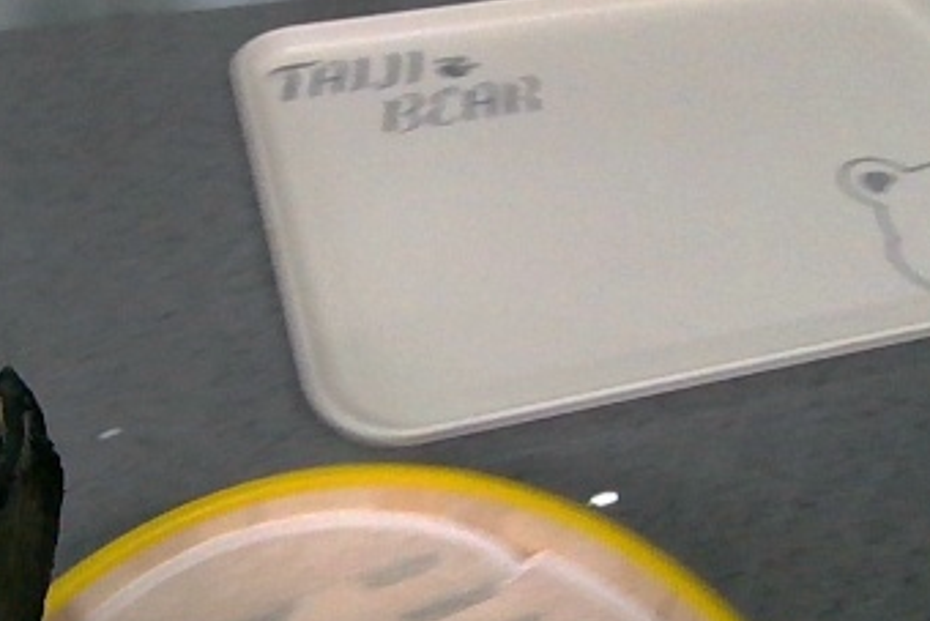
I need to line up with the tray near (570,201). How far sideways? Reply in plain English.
Roughly 6.7 cm to the right for the tray near (570,201).
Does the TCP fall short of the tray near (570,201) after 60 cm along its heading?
Nope.
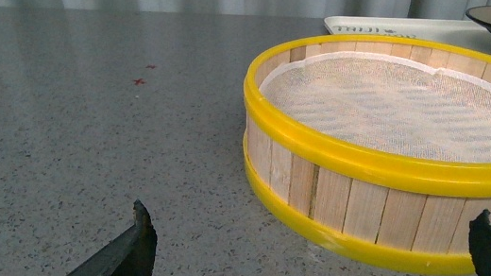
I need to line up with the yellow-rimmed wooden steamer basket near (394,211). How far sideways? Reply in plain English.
Roughly 4.8 cm to the right for the yellow-rimmed wooden steamer basket.
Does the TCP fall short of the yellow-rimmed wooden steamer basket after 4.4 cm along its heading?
Yep.
